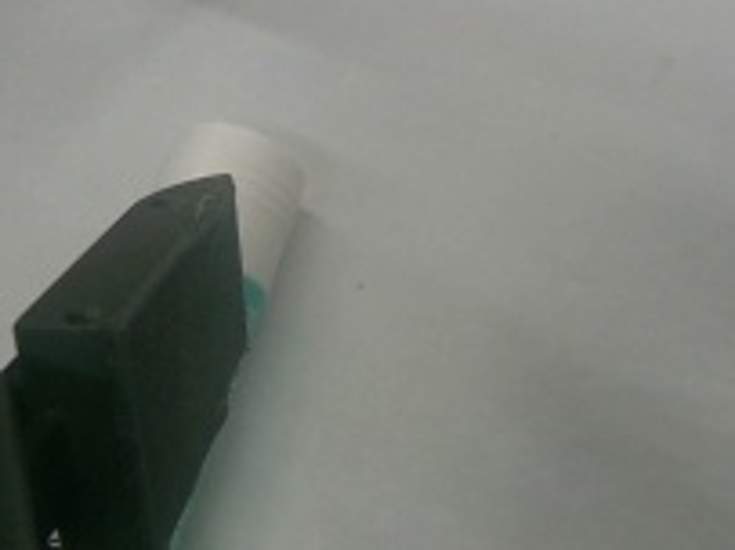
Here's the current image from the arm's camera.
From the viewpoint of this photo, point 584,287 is 0.145 m away.
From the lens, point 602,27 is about 0.171 m away.
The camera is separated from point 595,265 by 0.147 m.
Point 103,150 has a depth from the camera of 0.174 m.
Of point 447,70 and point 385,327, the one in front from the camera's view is point 385,327.
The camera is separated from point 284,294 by 0.153 m.
